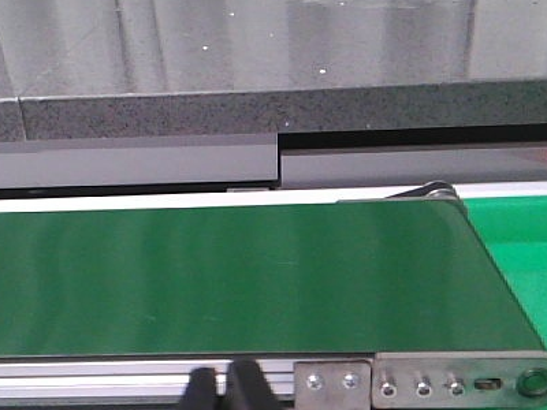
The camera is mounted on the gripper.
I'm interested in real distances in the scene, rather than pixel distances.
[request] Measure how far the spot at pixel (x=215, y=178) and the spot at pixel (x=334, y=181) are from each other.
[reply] 110mm
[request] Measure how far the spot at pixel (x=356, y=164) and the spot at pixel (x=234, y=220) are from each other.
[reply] 237mm
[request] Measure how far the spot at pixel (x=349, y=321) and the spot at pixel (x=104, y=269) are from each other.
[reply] 138mm
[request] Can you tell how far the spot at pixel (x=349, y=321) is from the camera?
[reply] 318mm
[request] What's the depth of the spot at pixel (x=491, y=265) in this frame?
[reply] 364mm
